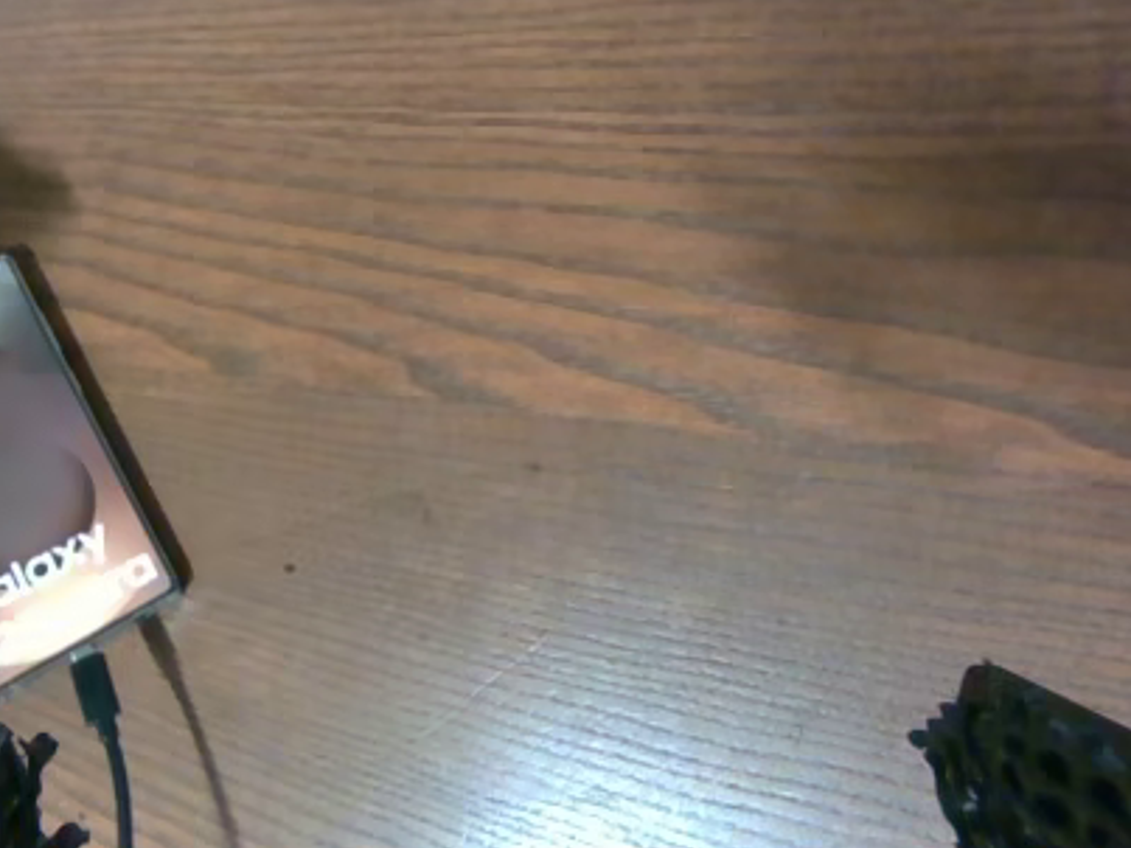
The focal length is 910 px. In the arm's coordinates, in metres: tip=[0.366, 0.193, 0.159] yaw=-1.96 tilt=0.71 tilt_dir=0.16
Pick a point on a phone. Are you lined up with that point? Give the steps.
Phone: at (35, 532)
Where the gripper would land, going straight down: (715, 671)
Gap right in the image ≈ -0.239 m
Gap up in the image ≈ 0.042 m
Image right, in the arm's axes = (cos(yaw), sin(yaw)) = (cos(-1.96), sin(-1.96)) = (-0.379, -0.925)
Image up, in the arm's axes = (-sin(yaw), cos(yaw)) = (0.925, -0.379)
Move = gap right × image right + gap up × image up = -0.239 × (-0.379, -0.925) + 0.042 × (0.925, -0.379) = (0.129, 0.205) m
Target = tip + move = (0.366, 0.193) + (0.129, 0.205) = (0.495, 0.398) m
Distance to move = √(0.129² + 0.205²) = 0.242 m
Lined up (within 0.02 m)? 0.242 ≥ 0.02, so no
